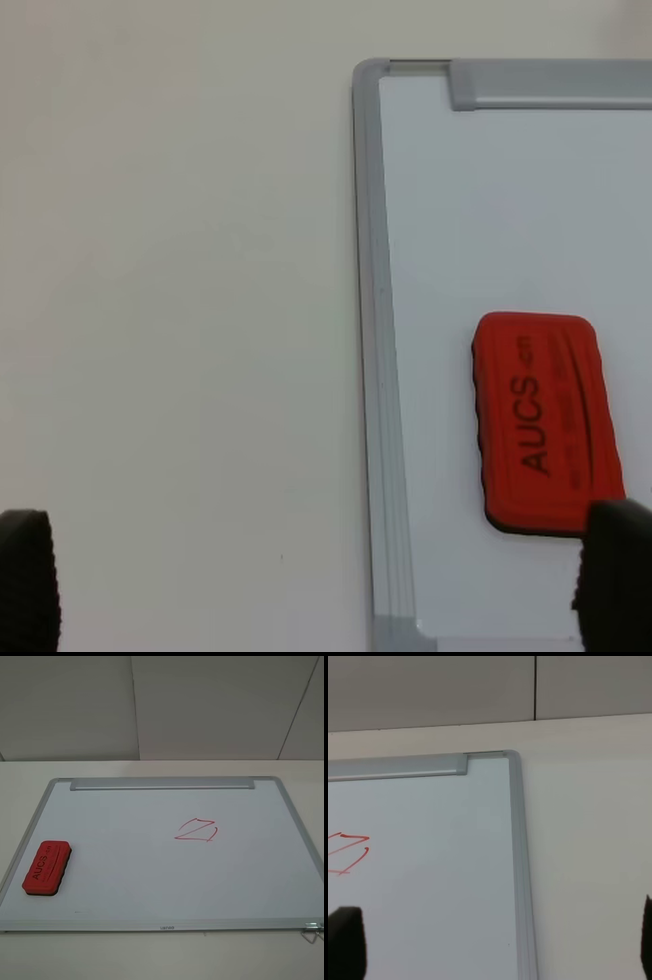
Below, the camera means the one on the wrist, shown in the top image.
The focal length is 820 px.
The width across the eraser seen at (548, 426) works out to 5.7cm.
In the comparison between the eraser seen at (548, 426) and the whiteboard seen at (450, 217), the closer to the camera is the eraser.
